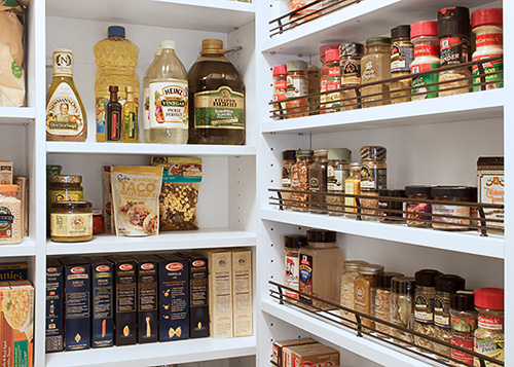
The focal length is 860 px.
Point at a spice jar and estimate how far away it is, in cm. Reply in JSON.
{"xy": [453, 48], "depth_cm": 134.8}
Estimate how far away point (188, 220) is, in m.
1.946
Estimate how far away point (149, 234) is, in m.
1.841
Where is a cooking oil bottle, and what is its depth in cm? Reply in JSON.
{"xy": [114, 71], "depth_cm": 185.4}
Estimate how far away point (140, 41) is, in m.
1.951
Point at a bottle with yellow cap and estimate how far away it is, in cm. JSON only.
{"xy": [216, 98], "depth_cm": 186.3}
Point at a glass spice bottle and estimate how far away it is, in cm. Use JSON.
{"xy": [376, 71], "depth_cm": 149.4}
